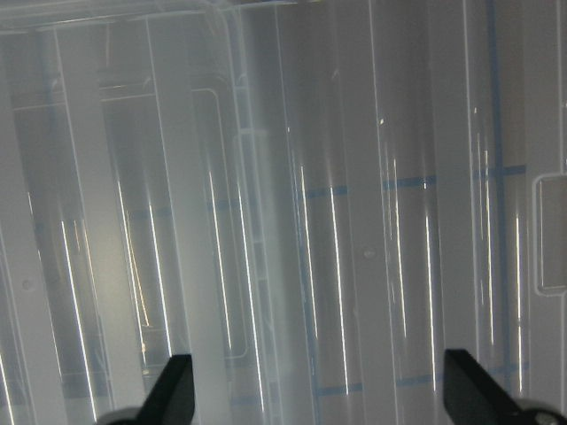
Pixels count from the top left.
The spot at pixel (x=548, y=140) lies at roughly 0.461 m from the camera.
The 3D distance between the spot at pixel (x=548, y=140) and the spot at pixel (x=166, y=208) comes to 0.434 m.
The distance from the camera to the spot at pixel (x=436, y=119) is 0.455 m.
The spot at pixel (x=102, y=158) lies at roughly 0.440 m from the camera.
